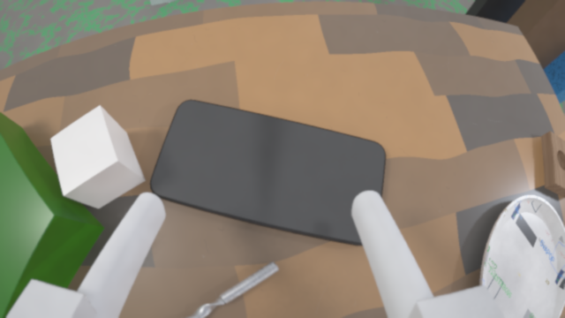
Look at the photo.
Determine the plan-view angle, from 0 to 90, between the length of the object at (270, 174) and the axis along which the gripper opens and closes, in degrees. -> 14°
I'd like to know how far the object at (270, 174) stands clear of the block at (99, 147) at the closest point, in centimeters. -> 0.7 centimeters
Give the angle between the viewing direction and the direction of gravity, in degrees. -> 19°
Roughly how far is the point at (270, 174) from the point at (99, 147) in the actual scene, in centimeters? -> 10.7 centimeters
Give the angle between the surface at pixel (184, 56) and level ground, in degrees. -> 0°
